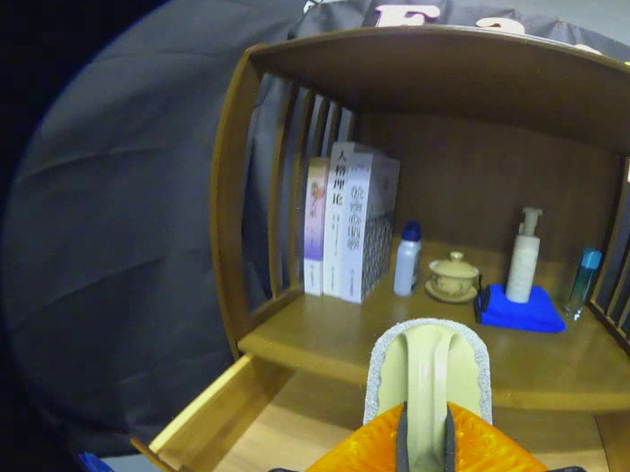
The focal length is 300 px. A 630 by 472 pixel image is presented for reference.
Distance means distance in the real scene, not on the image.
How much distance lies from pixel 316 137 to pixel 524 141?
1.206 ft

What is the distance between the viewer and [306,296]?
467 mm

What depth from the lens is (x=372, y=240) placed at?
0.458 metres

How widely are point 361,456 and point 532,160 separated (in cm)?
56.8

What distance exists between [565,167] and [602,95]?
0.899ft

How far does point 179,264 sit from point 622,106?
41.40 inches

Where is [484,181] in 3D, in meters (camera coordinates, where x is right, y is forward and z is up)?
(0.298, 0.471, 0.127)

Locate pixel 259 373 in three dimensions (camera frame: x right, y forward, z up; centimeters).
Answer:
(-8.6, 34.1, -19.2)

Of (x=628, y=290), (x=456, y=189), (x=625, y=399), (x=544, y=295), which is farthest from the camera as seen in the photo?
(x=456, y=189)

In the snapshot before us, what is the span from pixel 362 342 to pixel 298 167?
0.282 m

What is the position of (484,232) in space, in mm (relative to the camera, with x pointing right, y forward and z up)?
(311, 486, 15)

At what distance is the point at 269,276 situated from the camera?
415mm

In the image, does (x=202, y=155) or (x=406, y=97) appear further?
(x=202, y=155)

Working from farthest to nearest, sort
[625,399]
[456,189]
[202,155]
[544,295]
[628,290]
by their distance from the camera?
[202,155] > [456,189] > [544,295] > [628,290] > [625,399]

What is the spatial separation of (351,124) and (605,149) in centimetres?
49.2

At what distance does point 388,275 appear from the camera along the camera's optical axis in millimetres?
550

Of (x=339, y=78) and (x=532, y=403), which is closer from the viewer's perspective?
(x=532, y=403)

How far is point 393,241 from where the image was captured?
0.571 metres

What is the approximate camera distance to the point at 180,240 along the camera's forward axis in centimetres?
85.3

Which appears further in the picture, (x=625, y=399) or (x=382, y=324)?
(x=382, y=324)

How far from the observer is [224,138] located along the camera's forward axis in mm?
279

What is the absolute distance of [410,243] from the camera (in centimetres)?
43.9

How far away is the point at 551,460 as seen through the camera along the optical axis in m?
0.165
